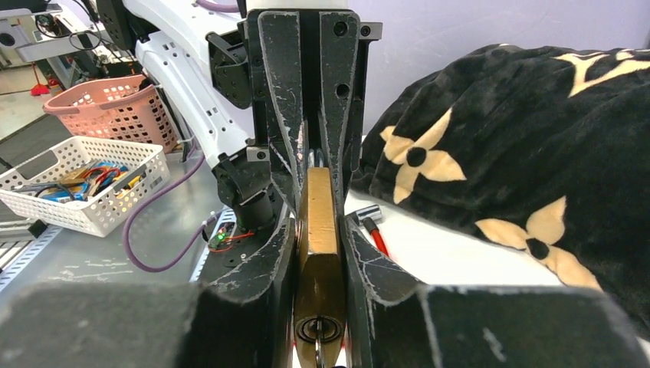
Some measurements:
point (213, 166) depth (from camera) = 19.0 inches.
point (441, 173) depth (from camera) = 18.5 inches.
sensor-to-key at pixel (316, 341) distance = 4.1 inches.
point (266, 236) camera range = 21.4 inches.
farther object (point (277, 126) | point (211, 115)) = Point (211, 115).
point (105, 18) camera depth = 17.0 inches.
